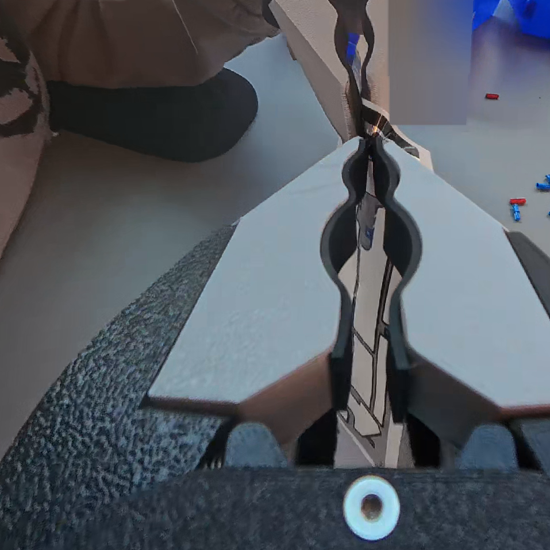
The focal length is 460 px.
| the surface at (189, 275)/the thin sticker sheet @ (369, 349) farther from lens | thin sticker sheet @ (369, 349) |
| the surface at (353, 423) distance from lens (cm) | 21.1 |
| depth of the surface at (301, 420) (cm) | 7.8 |
| depth at the surface at (55, 148) (cm) | 41.2 |
| the surface at (330, 288) distance from lens (cm) | 8.3 |
| nearer item, the surface at (103, 208) vs the surface at (242, 416) | surface at (242, 416) |
